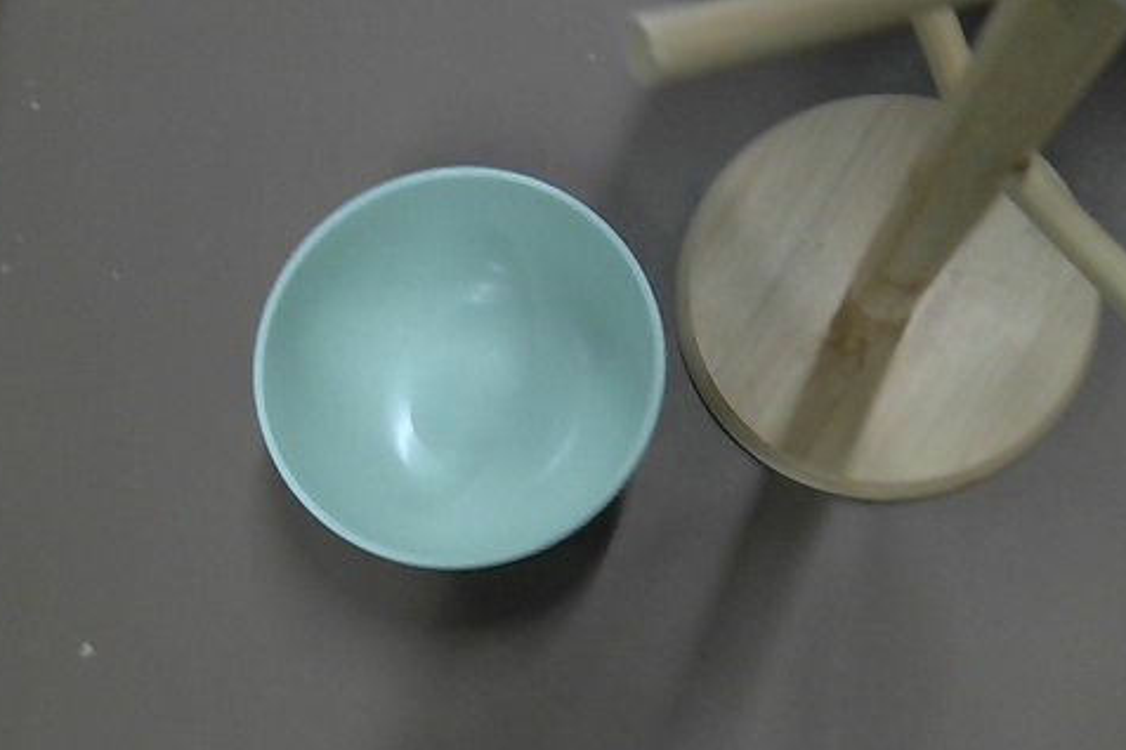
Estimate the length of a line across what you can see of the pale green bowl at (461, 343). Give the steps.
Real size ≈ 13.4 cm
Opposite edges: (256, 367), (664, 367)
Apparent size = 664 - 256 = 408 px
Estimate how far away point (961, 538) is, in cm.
38.9
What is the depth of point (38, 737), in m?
0.41
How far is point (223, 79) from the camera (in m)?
0.43
